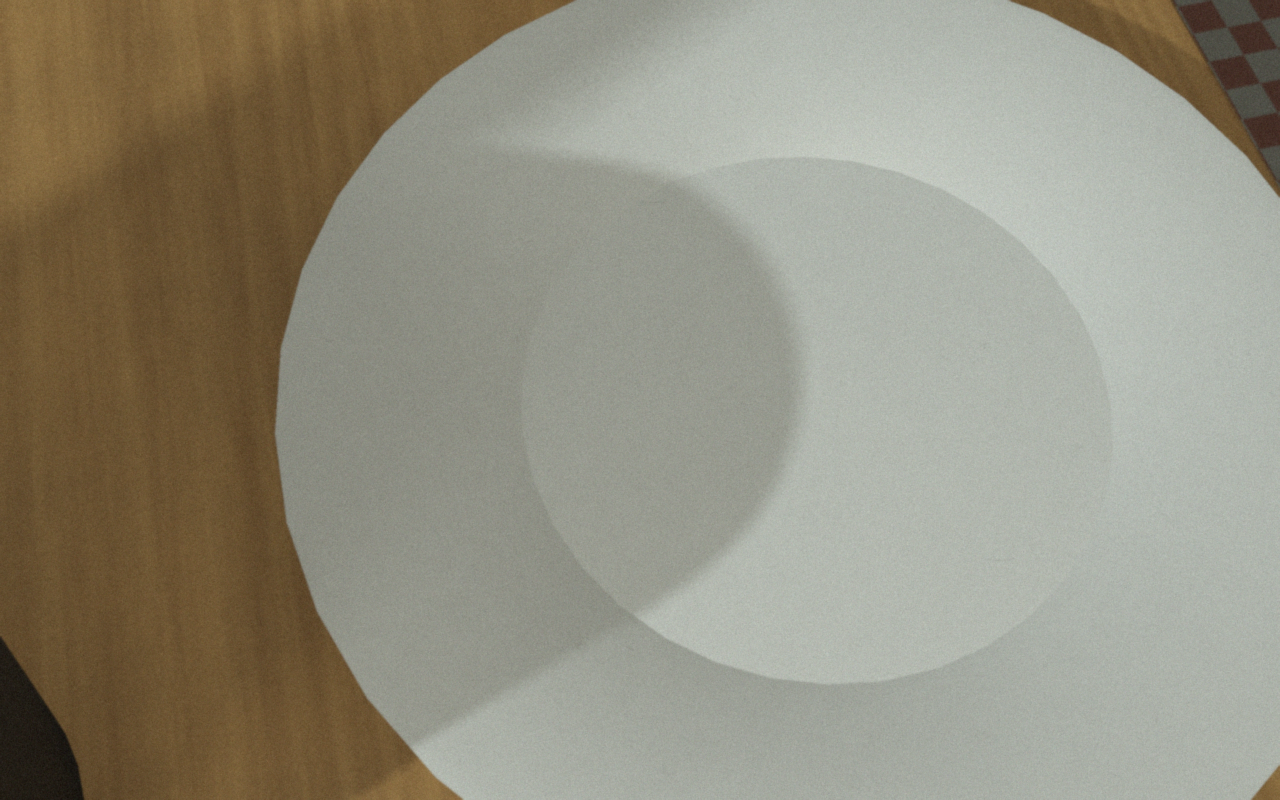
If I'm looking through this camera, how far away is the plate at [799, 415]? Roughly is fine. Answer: It's 22 centimeters away.
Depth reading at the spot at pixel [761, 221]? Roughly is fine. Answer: 24 centimeters, roughly.
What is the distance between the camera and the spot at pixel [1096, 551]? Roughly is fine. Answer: Maybe 21 centimeters.
